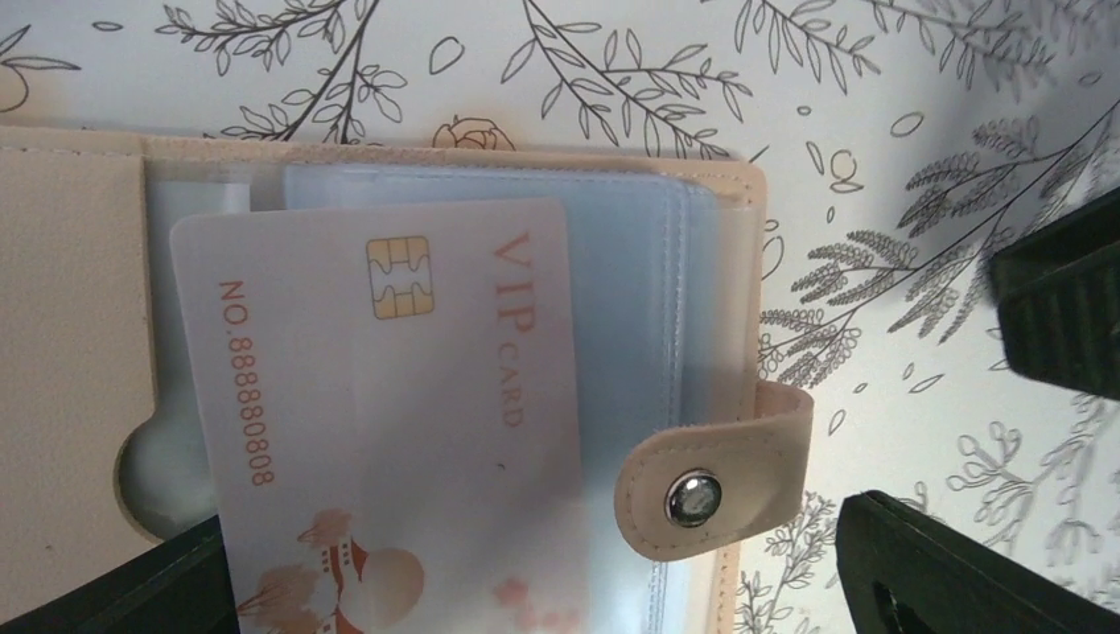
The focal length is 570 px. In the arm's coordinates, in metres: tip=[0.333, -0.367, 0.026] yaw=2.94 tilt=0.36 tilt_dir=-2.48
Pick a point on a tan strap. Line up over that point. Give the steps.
Tan strap: at (720, 469)
Where the gripper would land: (572, 520)
Error right in the picture ≈ 0.022 m
Error up in the picture ≈ 0.011 m
Picture right, in the arm's axes = (cos(yaw), sin(yaw)) = (cos(2.94), sin(2.94)) = (-0.980, 0.200)
Picture up, in the arm's axes = (-sin(yaw), cos(yaw)) = (-0.200, -0.980)
Move = error right × picture right + error up × picture up = 0.022 × (-0.980, 0.200) + 0.011 × (-0.200, -0.980) = (-0.024, -0.006) m
Target = tip + move = (0.333, -0.367) + (-0.024, -0.006) = (0.309, -0.373) m
Distance to move = √((-0.024)² + (-0.006)²) = 0.025 m
Already lined up (within 0.02 m)? 0.025 ≥ 0.02, so no
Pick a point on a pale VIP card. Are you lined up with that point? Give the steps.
Pale VIP card: at (396, 396)
Where the gripper would land: (572, 520)
Error right in the picture ≈ -0.027 m
Error up in the picture ≈ 0.025 m
Picture right, in the arm's axes = (cos(yaw), sin(yaw)) = (cos(2.94), sin(2.94)) = (-0.980, 0.200)
Picture up, in the arm's axes = (-sin(yaw), cos(yaw)) = (-0.200, -0.980)
Move = error right × picture right + error up × picture up = -0.027 × (-0.980, 0.200) + 0.025 × (-0.200, -0.980) = (0.021, -0.030) m
Target = tip + move = (0.333, -0.367) + (0.021, -0.030) = (0.354, -0.397) m
Distance to move = √(0.021² + (-0.030)²) = 0.037 m
Lined up (within 0.02 m)? 0.037 ≥ 0.02, so no
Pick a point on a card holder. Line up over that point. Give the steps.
Card holder: at (71, 317)
Where the gripper would land: (572, 520)
Error right in the picture ≈ -0.071 m
Error up in the picture ≈ 0.038 m
Picture right, in the arm's axes = (cos(yaw), sin(yaw)) = (cos(2.94), sin(2.94)) = (-0.980, 0.200)
Picture up, in the arm's axes = (-sin(yaw), cos(yaw)) = (-0.200, -0.980)
Move = error right × picture right + error up × picture up = -0.071 × (-0.980, 0.200) + 0.038 × (-0.200, -0.980) = (0.062, -0.051) m
Target = tip + move = (0.333, -0.367) + (0.062, -0.051) = (0.395, -0.418) m
Distance to move = √(0.062² + (-0.051)²) = 0.080 m
Already lined up (within 0.02 m)? 0.080 ≥ 0.02, so no
